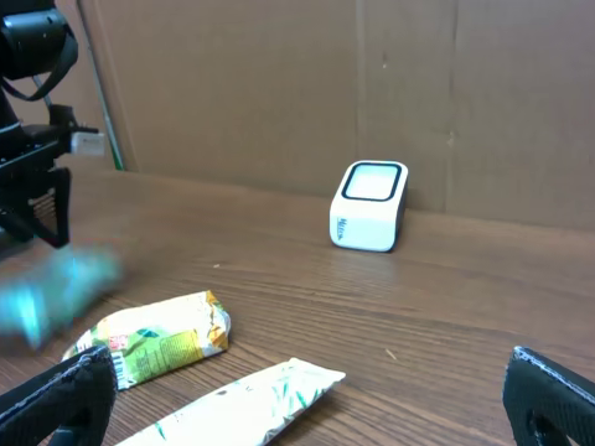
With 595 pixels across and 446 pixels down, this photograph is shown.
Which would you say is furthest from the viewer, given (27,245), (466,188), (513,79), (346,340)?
(27,245)

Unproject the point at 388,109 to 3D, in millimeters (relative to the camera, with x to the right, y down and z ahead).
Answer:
(141, -175, 617)

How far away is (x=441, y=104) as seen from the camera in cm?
57.1

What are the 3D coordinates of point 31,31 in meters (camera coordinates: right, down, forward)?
(-0.225, -0.162, 0.342)

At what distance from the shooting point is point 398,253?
52.3cm

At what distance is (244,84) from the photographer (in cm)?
75.2

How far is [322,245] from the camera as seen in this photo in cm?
56.4

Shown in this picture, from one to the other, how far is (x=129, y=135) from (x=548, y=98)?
3.006 ft

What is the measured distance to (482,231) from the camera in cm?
56.1

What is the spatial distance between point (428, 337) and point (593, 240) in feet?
0.998

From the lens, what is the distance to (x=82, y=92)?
101.6cm

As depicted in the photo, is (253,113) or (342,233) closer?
(342,233)

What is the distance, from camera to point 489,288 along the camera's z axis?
1.431 feet

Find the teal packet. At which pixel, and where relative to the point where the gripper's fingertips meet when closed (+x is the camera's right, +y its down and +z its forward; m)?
[45,295], offset (-0.318, 0.056, 0.414)

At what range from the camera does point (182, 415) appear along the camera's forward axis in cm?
27.0

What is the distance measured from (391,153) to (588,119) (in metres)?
0.263

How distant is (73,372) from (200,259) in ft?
1.594

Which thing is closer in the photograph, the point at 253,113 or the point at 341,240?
the point at 341,240
